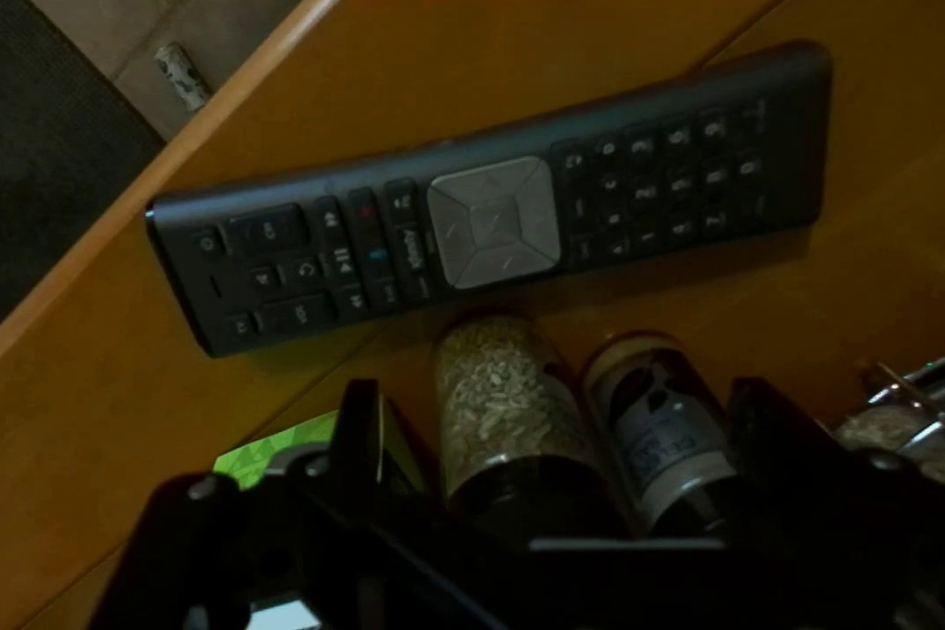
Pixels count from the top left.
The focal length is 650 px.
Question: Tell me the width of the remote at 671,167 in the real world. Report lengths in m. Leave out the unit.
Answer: 0.043

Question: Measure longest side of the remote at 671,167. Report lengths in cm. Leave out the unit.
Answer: 18.5

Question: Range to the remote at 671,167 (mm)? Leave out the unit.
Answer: 174

